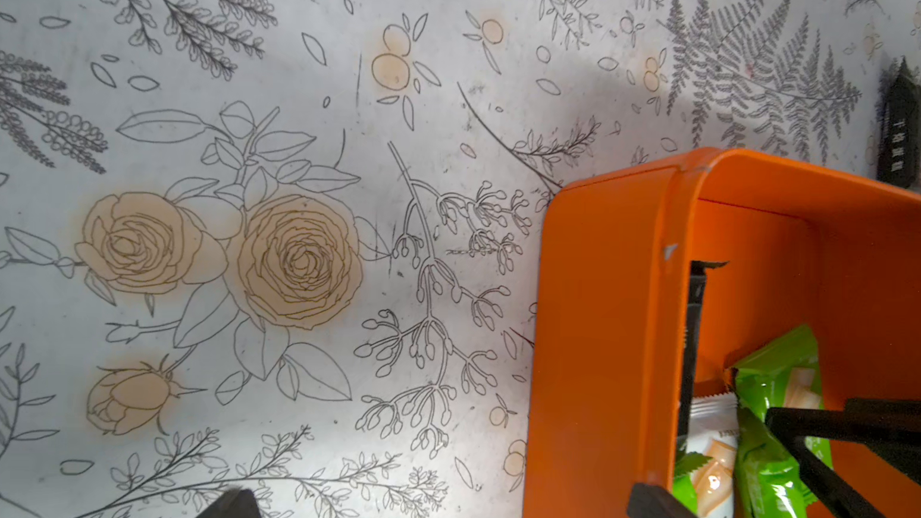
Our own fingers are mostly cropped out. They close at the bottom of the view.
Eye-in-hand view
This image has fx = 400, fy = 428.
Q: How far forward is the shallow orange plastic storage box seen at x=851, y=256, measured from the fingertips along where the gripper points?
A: 13.1 cm
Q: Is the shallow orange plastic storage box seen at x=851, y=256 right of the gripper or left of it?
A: right
